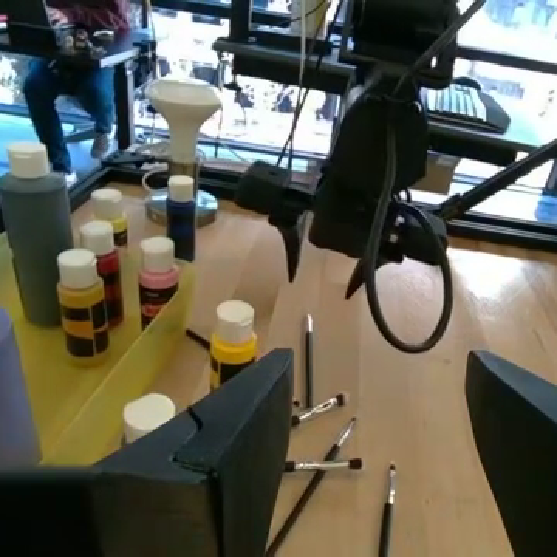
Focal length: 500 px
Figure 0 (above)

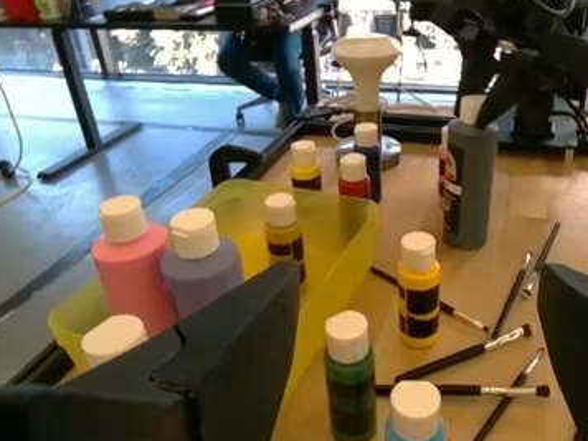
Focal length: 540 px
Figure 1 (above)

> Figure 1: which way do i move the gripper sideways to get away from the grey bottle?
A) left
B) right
A
